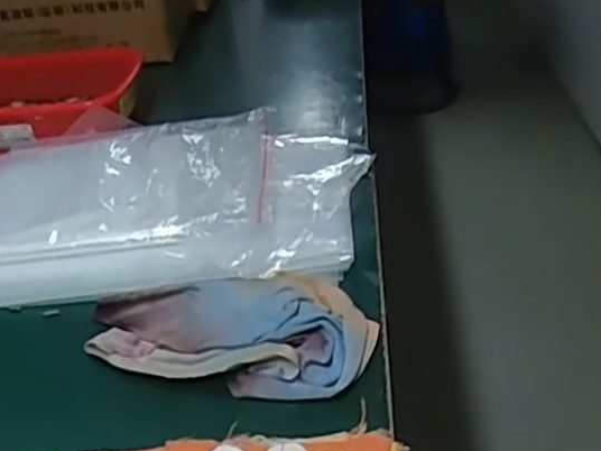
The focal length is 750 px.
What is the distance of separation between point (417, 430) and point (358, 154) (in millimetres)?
1260

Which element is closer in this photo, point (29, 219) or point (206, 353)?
point (206, 353)

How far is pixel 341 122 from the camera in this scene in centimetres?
73.1

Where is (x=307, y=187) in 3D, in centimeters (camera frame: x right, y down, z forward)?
(0.6, -3.1, 61.9)

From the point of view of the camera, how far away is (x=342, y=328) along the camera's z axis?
46.9cm

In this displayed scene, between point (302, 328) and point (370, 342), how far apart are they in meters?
0.04

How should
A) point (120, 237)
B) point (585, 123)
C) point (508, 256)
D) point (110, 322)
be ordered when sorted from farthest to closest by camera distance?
point (508, 256) → point (585, 123) → point (120, 237) → point (110, 322)

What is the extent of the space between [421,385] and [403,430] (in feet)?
0.46

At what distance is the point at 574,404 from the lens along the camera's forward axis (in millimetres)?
1737

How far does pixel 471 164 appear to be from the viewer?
1595 millimetres

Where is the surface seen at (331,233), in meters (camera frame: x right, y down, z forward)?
(0.023, 0.006, 0.551)

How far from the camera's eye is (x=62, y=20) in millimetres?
885

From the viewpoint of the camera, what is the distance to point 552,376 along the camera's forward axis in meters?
1.72

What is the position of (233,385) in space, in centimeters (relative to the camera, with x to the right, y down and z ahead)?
(-3.9, 9.4, 44.3)

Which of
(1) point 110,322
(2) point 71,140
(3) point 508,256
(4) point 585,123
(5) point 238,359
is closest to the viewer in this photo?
(5) point 238,359

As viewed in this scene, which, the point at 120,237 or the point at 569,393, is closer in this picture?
the point at 120,237

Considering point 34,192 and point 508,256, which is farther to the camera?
point 508,256

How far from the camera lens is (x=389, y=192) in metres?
1.54

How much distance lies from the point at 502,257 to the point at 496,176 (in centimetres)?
18.6

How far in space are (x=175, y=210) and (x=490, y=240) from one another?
1139mm

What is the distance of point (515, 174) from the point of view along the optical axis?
1.53 metres

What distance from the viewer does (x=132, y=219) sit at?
1.845 ft

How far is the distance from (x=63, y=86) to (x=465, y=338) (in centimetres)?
116.1
